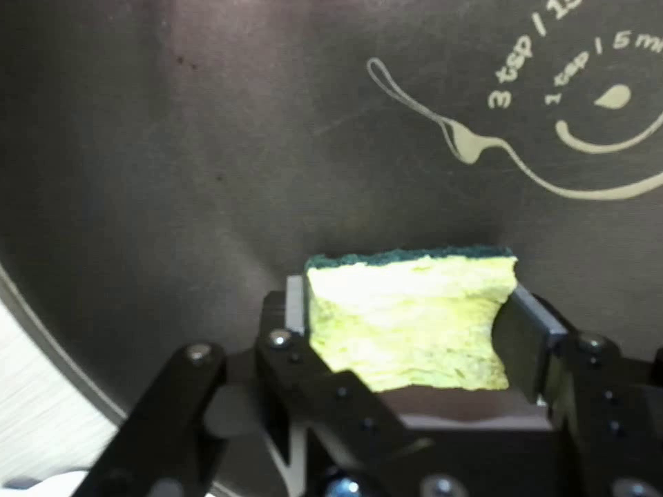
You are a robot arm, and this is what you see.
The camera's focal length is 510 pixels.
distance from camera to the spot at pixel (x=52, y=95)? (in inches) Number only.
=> 5.3
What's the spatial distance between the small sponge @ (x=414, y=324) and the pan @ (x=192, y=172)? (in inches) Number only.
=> 3.3
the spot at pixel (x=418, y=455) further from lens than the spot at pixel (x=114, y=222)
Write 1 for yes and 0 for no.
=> 0
